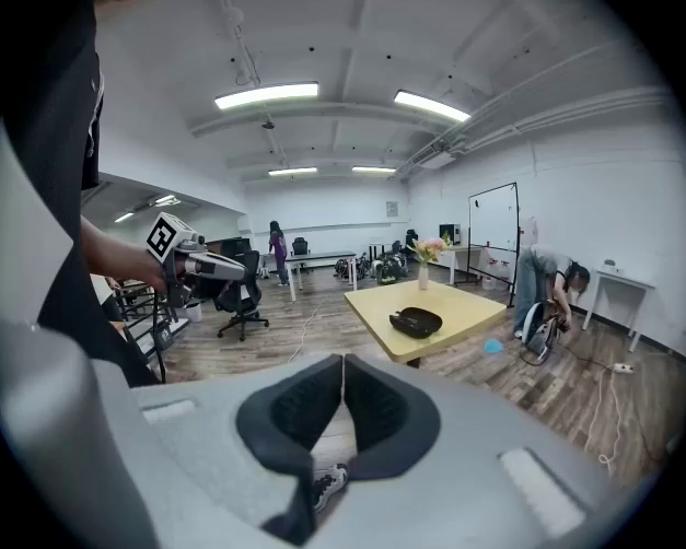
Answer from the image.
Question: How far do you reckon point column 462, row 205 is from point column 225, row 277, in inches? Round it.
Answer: 198 in

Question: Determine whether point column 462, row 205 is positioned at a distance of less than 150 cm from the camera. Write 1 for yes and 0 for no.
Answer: 0

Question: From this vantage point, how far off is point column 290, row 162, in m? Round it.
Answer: 4.21 m

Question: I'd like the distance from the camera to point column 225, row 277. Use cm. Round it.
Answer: 25 cm

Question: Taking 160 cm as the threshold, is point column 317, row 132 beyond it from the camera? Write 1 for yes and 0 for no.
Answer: 1

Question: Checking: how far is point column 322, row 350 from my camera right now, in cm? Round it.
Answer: 162 cm

